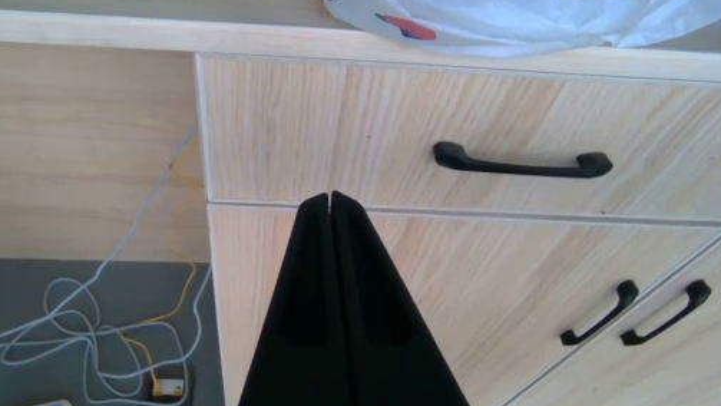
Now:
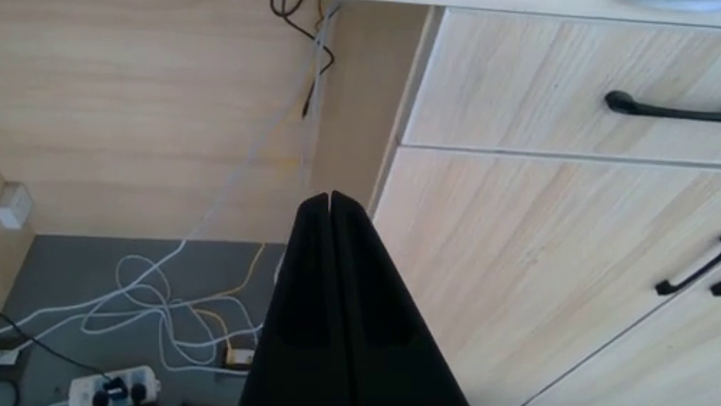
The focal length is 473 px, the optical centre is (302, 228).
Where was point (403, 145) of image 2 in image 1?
[211, 202]
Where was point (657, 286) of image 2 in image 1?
[561, 335]
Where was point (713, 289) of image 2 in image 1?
[623, 337]
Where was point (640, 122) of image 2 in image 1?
[483, 176]
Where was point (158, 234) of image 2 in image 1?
[90, 256]
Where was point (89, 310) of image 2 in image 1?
[11, 339]
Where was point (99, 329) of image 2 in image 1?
[20, 359]
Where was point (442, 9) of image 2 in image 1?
[193, 54]
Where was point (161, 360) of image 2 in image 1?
[83, 393]
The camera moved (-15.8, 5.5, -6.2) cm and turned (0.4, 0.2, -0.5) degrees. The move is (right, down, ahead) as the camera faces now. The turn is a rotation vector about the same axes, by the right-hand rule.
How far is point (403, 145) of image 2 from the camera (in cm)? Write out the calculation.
Match in image 1: (211, 202)
Lens distortion: small
Corrected for the turn = (211, 202) rotated by (-0.4, -0.2, 0.5) degrees = (210, 204)
Disparity in x = 210 - 403 = -193 px
Pixels from centre = 210 - 302 = -92 px
Depth = (focal length · move right - pixels from centre · move ahead) / disparity = (473 · (-15.8) - (-92) · (-6.2)) / (-193) = (-7473.4 - 570.4) / (-193) = -8043.8 / (-193) = 41.7 cm
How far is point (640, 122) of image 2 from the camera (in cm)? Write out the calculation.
Match in image 1: (483, 176)
Lens distortion: small
Corrected for the turn = (483, 176) rotated by (-0.4, -0.2, 0.5) degrees = (481, 181)
Disparity in x = 481 - 640 = -159 px
Pixels from centre = 481 - 302 = 179 px
Depth = (focal length · move right - pixels from centre · move ahead) / disparity = (473 · (-15.8) - 179 · (-6.2)) / (-159) = (-7473.4 - (-1109.8)) / (-159) = -6363.6 / (-159) = 40.0 cm
